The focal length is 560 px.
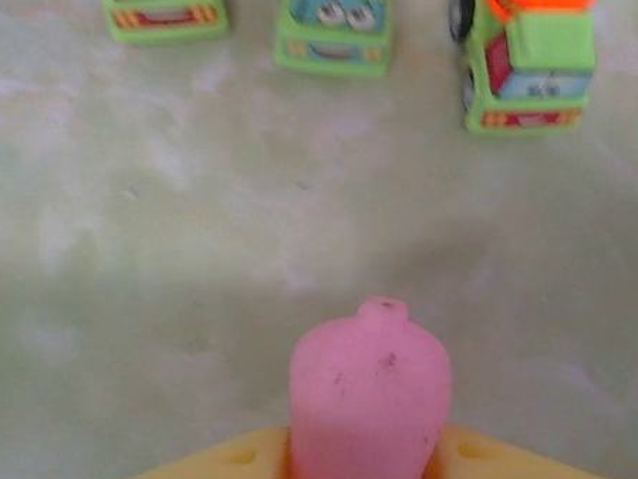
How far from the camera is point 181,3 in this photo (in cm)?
13.8

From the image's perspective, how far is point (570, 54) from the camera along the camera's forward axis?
0.119 metres

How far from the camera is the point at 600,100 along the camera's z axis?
0.147 metres

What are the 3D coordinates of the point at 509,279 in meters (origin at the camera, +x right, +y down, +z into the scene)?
(0.047, 0.010, 0.136)

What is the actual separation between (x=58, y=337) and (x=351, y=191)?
79 mm

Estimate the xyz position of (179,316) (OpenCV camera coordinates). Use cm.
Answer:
(-3.3, 1.8, 13.4)

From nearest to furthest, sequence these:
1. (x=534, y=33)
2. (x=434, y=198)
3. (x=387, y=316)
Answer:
(x=387, y=316) → (x=534, y=33) → (x=434, y=198)

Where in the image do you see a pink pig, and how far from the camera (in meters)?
(368, 414), 0.077 meters

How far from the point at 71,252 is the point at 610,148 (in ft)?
0.464

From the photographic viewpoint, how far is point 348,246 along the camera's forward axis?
13.8 cm

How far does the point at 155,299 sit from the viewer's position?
0.135m

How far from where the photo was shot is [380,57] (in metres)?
0.140

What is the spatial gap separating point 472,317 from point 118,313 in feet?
0.280

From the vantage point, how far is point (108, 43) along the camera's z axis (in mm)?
152

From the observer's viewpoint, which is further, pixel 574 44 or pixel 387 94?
pixel 387 94

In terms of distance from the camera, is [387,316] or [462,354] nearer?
[387,316]

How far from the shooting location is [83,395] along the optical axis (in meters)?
0.130

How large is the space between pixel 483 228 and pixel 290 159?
5.2 centimetres
